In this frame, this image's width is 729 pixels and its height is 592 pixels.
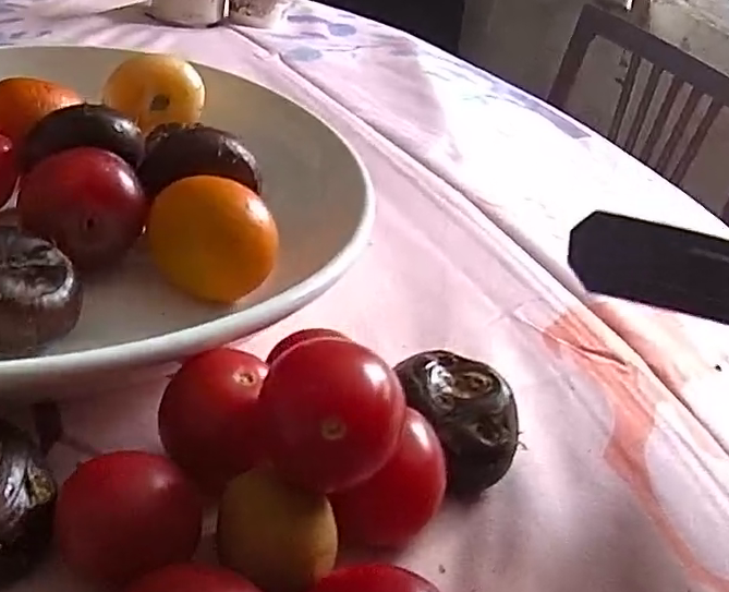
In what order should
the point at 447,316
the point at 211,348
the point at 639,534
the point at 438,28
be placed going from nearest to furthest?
the point at 211,348, the point at 639,534, the point at 447,316, the point at 438,28

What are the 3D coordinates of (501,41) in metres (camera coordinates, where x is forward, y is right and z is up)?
(1.657, 0.385, 0.671)

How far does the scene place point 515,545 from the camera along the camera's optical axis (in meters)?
0.161

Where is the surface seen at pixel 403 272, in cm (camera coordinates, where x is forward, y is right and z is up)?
(26.4, 1.5, 1.0)

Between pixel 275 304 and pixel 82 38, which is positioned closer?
pixel 275 304

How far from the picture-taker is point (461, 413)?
0.170 meters

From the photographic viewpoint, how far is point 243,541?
0.118m

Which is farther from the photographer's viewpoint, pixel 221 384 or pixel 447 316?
pixel 447 316

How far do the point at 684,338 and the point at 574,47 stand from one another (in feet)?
2.720

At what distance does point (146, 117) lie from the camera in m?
0.273

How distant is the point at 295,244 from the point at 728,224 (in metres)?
0.891

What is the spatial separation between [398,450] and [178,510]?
50 mm

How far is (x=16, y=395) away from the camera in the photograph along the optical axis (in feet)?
0.418

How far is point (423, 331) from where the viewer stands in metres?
0.233

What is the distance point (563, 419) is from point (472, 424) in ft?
0.191

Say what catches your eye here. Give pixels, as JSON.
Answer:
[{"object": "white bowl", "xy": [310, 254]}]

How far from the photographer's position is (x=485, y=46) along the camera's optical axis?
5.555 feet

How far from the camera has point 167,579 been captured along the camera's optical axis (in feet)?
0.335
